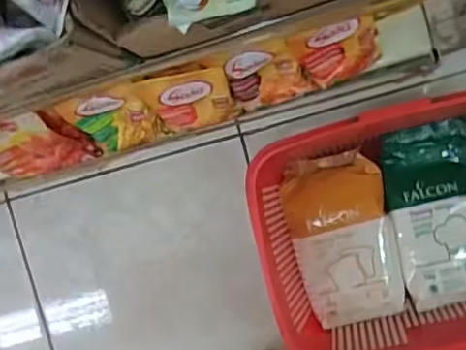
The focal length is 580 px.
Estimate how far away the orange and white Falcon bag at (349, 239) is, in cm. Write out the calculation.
Edge pixels: (323, 156), (360, 321)
True size ≈ 22.7 cm
Size in the image = √((360 - 323)² + (321 - 156)²) = 169 px
Distance from the camera = focal length × true size / size in the image = 580 × 22.7 / 169 = 77.9 cm
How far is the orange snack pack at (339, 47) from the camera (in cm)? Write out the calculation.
Edge pixels: (293, 56), (377, 33)
True size ≈ 10.3 cm
Size in the image = √((377 - 293)² + (56 - 33)²) = 87 px
Distance from the camera = focal length × true size / size in the image = 580 × 10.3 / 87 = 68.7 cm
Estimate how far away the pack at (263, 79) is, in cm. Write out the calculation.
Edge pixels: (230, 92), (300, 66)
True size ≈ 8.8 cm
Size in the image = √((300 - 230)² + (92 - 66)²) = 75 px
Distance from the camera = focal length × true size / size in the image = 580 × 8.8 / 75 = 68.1 cm
